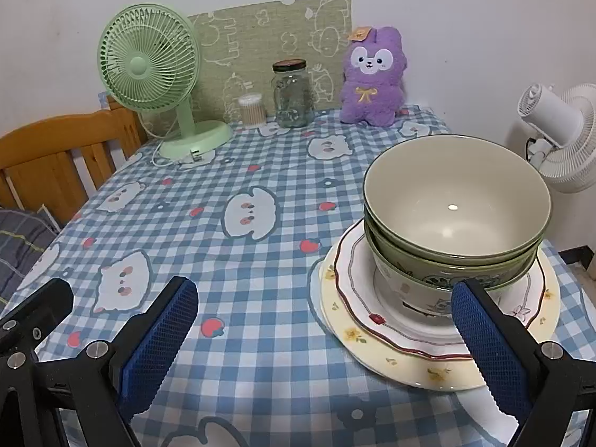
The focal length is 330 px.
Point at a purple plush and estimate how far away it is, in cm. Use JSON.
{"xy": [374, 64], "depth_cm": 62.8}
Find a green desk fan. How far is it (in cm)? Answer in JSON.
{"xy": [148, 52], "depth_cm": 46.8}
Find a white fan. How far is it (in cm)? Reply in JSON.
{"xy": [580, 123], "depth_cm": 57.6}
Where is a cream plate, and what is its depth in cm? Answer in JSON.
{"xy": [374, 305], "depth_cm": 22.7}
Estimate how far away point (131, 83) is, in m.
0.499
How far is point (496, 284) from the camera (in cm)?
16.2
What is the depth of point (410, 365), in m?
0.184
